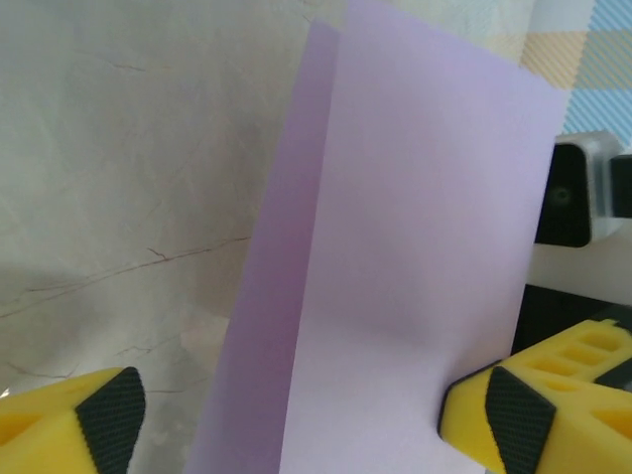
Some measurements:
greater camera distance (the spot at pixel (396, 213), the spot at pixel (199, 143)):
The spot at pixel (199, 143).
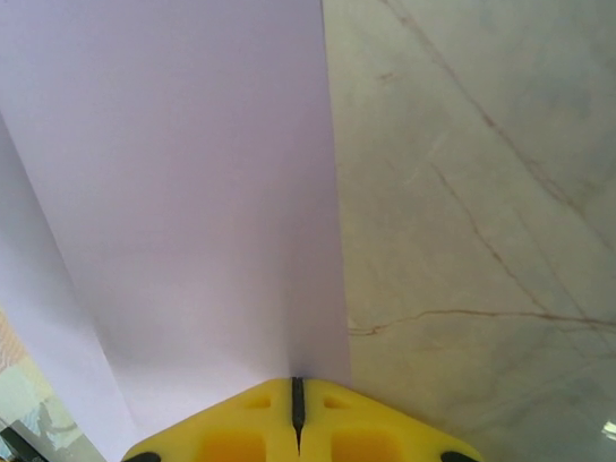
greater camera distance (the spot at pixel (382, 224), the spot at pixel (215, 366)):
The spot at pixel (215, 366).
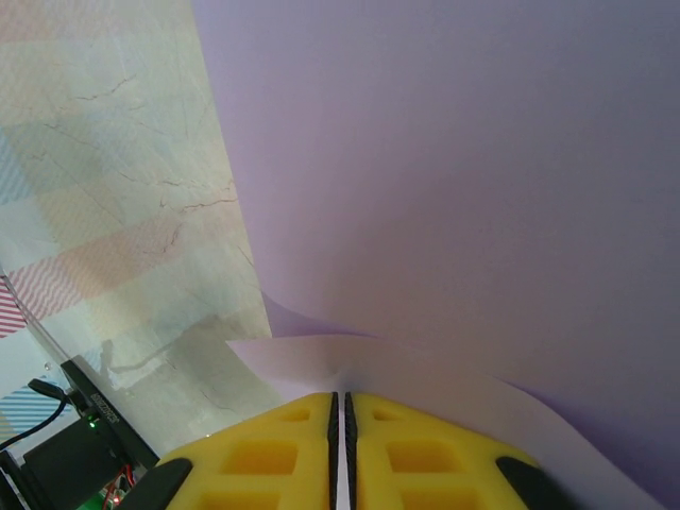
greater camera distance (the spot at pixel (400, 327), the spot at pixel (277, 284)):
The spot at pixel (277, 284).
